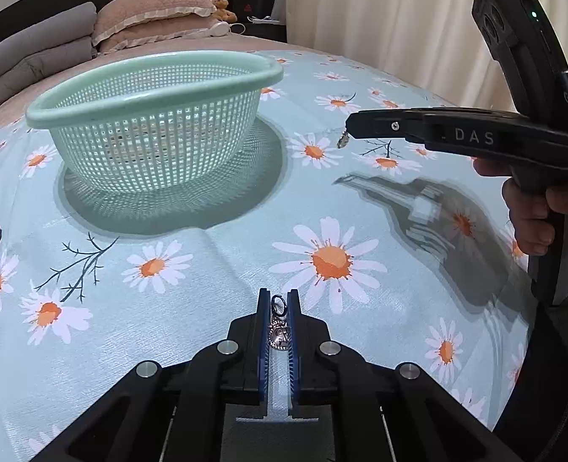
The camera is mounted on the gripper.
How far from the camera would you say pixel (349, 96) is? ~34.4 cm
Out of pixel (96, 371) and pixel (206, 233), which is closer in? pixel (96, 371)
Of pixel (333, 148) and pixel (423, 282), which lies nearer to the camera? pixel (423, 282)
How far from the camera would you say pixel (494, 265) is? ~16.2 cm
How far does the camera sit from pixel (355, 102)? ~32.8 cm
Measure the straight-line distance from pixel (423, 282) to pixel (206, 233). ~13.7 cm
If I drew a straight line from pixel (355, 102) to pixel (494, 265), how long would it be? ~27.7 cm
